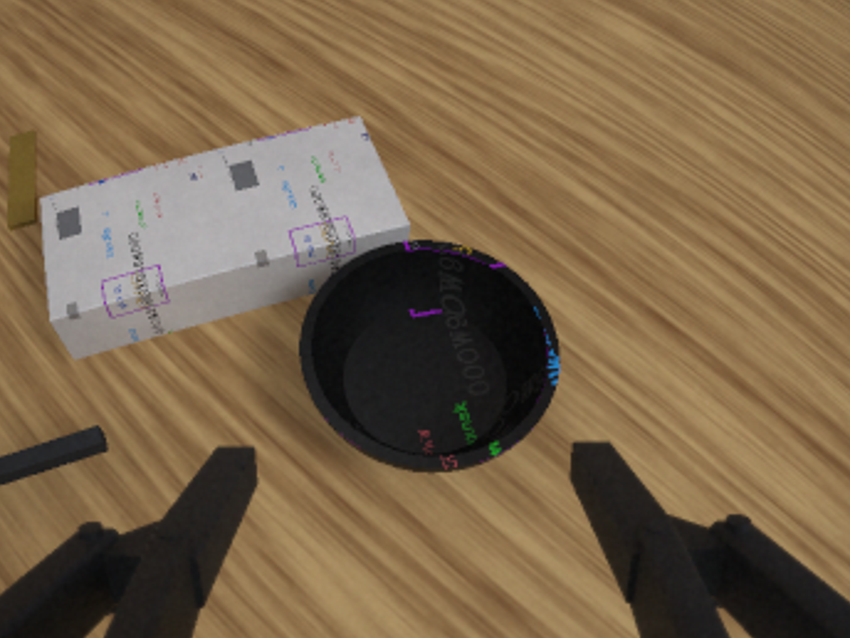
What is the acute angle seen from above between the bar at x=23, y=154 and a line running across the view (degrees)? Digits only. 71
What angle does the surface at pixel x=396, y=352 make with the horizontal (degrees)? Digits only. 0
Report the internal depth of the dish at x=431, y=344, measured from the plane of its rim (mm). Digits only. 29
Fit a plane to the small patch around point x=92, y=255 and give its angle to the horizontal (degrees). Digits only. 0
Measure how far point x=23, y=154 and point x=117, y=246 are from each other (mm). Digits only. 133
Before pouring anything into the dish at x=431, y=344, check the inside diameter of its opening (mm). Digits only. 98
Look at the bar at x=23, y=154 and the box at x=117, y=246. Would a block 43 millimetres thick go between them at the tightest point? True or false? false
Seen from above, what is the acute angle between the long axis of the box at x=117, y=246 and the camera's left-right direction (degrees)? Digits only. 20
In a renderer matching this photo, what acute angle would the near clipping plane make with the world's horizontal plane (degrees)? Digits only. 32
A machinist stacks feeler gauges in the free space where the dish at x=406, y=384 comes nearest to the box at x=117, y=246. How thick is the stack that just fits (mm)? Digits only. 5
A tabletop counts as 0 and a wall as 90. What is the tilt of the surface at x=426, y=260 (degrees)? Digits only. 73
